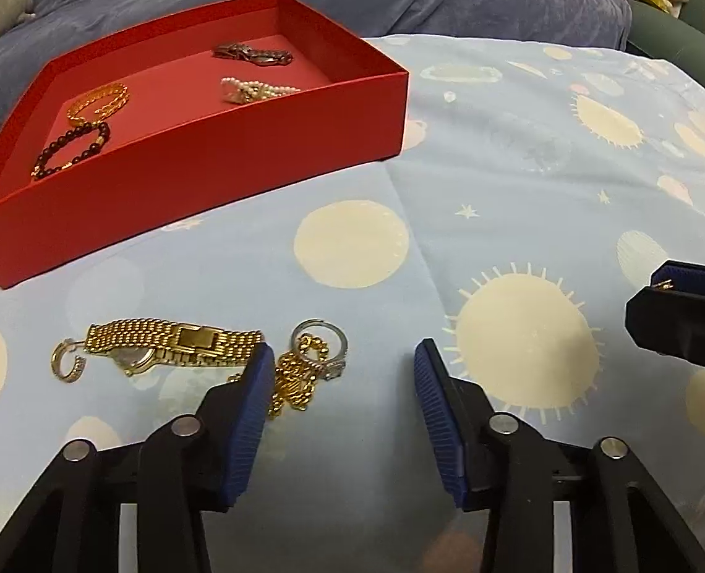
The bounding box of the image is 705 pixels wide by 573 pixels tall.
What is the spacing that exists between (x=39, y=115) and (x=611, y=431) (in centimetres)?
41.5

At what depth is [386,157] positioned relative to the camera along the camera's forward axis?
0.20 metres

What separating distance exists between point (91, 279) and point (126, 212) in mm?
37

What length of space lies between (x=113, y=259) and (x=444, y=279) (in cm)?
15.2

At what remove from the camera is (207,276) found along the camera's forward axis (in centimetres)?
15.4

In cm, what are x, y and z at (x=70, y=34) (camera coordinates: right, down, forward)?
(-58.8, -50.8, 49.9)

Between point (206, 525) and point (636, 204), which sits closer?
point (206, 525)

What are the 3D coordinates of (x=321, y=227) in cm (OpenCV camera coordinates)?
(-1.4, -2.6, 17.0)

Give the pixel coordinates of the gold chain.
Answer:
[305, 377]

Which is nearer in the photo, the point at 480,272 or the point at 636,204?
the point at 480,272

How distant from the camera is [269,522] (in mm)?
101

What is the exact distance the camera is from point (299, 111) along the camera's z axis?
153 millimetres

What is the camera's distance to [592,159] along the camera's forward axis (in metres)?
0.20

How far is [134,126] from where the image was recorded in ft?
0.74

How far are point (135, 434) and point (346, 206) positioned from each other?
0.13 m

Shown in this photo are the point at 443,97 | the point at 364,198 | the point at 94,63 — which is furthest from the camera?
the point at 94,63

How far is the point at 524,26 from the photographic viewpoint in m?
0.70

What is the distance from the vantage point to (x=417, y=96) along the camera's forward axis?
0.753 feet
